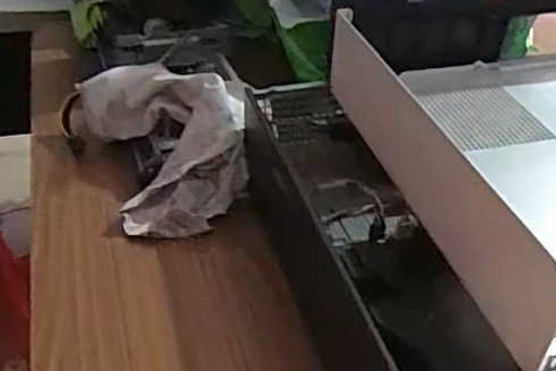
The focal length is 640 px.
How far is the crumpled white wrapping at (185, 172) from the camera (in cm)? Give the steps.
Endpoints: (156, 63), (156, 237)
True size ≈ 16.1 cm
Apparent size = 237 − 63 = 174 px
Distance from the camera = focal length × true size ÷ apparent size = 640 × 16.1 ÷ 174 = 59.2 cm
